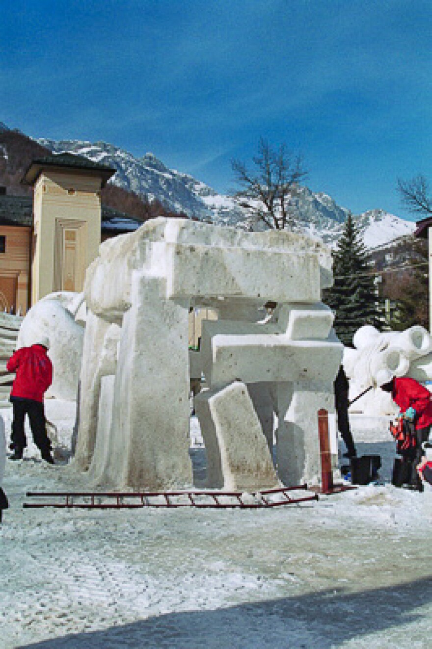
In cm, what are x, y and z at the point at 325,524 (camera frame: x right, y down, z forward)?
(76, 138, 464)

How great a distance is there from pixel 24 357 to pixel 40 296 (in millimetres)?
21176

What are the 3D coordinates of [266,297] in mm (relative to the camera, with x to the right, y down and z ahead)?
(451, -242, 6039)

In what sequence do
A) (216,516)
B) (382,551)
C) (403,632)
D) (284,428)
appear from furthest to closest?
(284,428) → (216,516) → (382,551) → (403,632)

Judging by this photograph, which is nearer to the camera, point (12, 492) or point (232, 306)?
point (12, 492)

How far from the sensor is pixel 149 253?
581 cm

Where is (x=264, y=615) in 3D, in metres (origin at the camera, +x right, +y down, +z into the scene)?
(0.21, 1.27, 2.93)

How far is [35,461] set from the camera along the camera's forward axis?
24.5 feet

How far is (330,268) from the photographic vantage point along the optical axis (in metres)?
6.44

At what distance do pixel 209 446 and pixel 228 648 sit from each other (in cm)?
348

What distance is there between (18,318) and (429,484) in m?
13.0

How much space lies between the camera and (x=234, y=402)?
5738 millimetres

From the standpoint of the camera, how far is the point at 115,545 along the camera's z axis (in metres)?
4.04

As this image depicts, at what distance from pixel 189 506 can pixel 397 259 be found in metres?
42.7

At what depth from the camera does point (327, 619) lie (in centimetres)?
290

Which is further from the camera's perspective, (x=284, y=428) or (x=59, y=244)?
(x=59, y=244)

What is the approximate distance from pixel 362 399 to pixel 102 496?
999 centimetres

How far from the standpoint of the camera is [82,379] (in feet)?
24.3

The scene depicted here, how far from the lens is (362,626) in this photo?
9.30 feet

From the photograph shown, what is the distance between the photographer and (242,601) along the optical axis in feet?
10.2

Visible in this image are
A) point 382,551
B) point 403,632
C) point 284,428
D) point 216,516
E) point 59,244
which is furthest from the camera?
point 59,244

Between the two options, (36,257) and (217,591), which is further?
(36,257)

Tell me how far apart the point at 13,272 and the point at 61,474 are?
84.0 ft
